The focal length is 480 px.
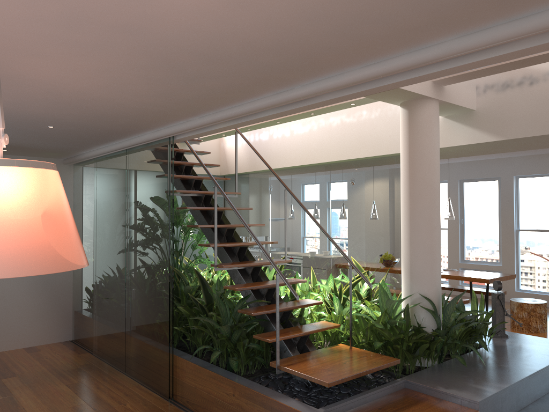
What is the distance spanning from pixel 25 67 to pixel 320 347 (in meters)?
3.41

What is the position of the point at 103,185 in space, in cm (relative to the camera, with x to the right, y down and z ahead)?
(-191, -22, 531)

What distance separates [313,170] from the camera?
20.6 feet

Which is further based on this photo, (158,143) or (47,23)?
(158,143)

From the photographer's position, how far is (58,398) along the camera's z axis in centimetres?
417

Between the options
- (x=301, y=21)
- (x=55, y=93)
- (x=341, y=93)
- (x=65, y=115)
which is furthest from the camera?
(x=65, y=115)

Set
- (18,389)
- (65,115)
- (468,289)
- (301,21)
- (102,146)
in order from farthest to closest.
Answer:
(468,289) → (102,146) → (18,389) → (65,115) → (301,21)

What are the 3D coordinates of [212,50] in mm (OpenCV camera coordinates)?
(-286, -711, 2178)

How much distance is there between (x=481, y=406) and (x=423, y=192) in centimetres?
167

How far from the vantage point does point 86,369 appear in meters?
4.96

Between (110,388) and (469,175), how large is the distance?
25.3 feet

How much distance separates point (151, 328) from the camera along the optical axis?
4.36m

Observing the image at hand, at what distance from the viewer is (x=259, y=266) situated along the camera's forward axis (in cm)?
421

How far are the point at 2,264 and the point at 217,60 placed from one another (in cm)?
165

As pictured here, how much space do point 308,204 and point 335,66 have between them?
4.00m

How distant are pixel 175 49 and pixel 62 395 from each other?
3491 millimetres

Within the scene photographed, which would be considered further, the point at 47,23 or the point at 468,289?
the point at 468,289

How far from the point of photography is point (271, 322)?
12.6ft

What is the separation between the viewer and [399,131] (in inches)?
200

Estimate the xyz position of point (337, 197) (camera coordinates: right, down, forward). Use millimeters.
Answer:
(789, -104, 5951)

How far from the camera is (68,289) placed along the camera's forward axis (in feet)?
20.2

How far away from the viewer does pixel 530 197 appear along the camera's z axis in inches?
341

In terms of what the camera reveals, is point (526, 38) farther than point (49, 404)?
No
